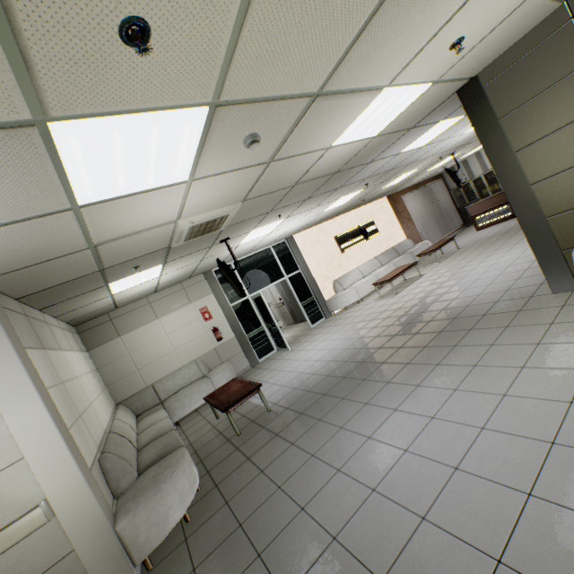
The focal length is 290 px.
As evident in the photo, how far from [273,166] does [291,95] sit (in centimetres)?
121

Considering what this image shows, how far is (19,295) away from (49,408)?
162 centimetres

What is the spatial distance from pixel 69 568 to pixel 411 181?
14370 mm

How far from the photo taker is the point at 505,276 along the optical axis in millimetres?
5852

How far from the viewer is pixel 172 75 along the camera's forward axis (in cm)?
160

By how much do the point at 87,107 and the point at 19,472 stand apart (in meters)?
3.15

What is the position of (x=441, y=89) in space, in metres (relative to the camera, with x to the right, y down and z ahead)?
(2.05, -2.61, 3.79)

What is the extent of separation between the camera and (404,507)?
2225mm

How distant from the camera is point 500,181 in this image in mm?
4184

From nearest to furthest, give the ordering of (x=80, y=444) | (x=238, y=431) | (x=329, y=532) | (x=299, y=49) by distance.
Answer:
(x=299, y=49) < (x=329, y=532) < (x=80, y=444) < (x=238, y=431)

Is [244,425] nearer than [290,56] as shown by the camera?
No

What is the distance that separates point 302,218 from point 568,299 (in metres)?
5.78

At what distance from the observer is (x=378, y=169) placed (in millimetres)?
6773

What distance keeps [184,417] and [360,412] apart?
211 inches

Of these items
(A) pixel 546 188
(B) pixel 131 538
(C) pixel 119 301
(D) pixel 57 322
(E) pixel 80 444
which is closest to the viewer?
(B) pixel 131 538

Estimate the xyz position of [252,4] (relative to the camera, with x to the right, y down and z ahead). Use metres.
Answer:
(-0.17, -1.41, 1.43)

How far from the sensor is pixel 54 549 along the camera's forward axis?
8.54 feet

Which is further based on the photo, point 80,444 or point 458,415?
point 80,444

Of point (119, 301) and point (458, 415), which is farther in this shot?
point (119, 301)

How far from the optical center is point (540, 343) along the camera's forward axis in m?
3.30

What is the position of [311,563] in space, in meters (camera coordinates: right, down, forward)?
(0.19, 2.08, 2.15)

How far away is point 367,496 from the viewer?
2479mm

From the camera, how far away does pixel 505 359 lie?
334 cm
